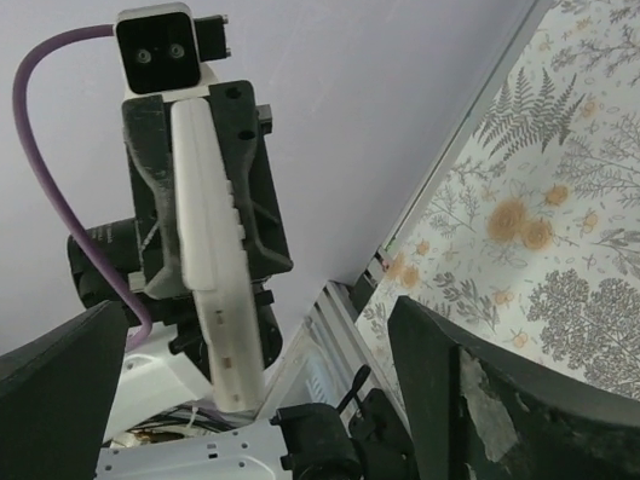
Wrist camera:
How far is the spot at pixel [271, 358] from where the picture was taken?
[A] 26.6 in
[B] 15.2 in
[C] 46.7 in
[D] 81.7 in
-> B
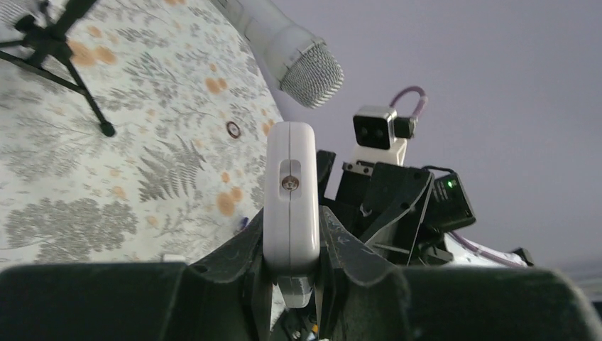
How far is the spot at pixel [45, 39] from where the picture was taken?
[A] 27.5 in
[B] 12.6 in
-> B
